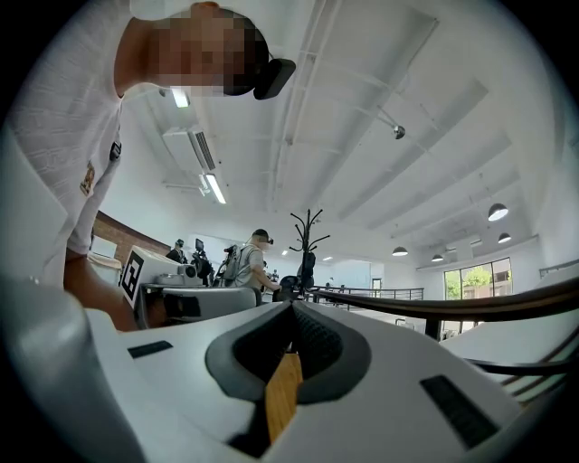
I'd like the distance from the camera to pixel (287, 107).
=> 1.92 m
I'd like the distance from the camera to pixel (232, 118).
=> 2.22 m
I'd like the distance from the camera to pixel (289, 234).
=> 5.81 m
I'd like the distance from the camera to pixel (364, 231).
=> 6.04 m
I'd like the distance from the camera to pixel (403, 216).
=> 4.60 m
